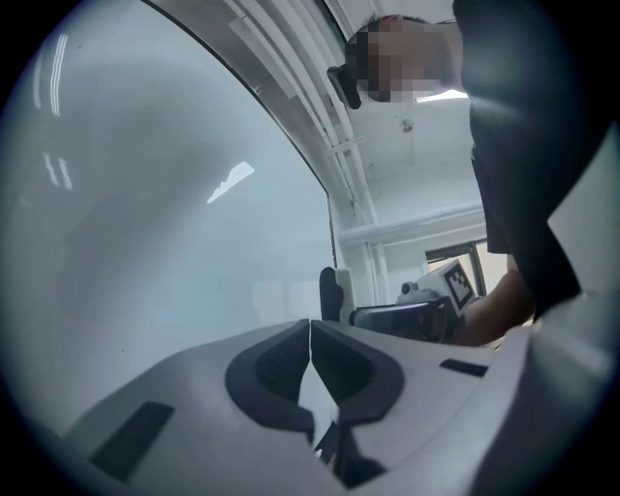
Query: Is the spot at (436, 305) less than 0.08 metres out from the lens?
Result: no
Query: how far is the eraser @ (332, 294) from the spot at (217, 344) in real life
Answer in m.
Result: 0.119
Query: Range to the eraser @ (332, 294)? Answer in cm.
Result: 15.5
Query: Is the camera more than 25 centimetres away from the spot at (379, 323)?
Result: no
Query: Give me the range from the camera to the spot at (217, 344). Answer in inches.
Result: 2.5
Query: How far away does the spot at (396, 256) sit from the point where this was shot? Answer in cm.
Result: 200.6
